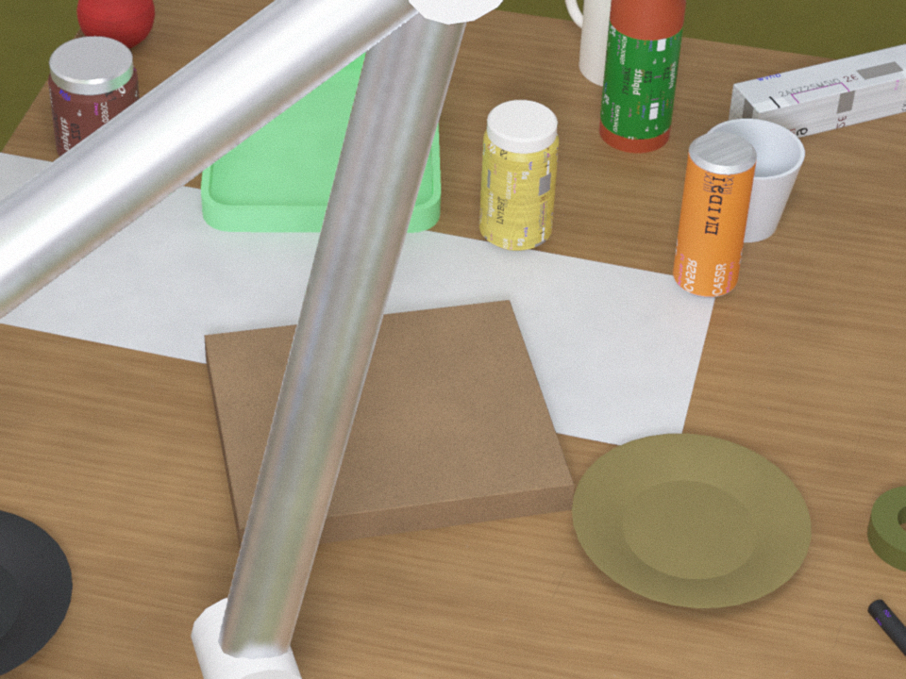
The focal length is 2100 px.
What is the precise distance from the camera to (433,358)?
1.60 metres

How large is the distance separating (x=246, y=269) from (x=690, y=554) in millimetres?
457

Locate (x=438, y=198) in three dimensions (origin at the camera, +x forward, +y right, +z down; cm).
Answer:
(175.5, -1.2, -11.8)

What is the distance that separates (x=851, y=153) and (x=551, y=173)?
1.045 feet

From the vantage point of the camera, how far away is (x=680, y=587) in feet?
4.79

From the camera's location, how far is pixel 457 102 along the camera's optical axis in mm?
1899

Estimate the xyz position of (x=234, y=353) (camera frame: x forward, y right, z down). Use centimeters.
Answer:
(159.9, -16.6, 1.0)

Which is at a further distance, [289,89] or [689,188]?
[689,188]

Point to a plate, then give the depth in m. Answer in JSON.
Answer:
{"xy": [691, 521], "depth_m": 1.515}

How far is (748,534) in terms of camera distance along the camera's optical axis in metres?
1.51

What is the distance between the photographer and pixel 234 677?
3.913ft

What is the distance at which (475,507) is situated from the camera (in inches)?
59.09

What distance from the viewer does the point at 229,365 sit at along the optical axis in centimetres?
158.8

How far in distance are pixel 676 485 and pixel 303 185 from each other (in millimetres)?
455

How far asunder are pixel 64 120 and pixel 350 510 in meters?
0.49

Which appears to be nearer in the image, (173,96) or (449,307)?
(173,96)

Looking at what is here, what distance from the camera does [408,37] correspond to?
951 millimetres

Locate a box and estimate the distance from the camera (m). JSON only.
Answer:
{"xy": [412, 426], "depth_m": 1.545}

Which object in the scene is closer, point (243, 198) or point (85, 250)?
point (85, 250)
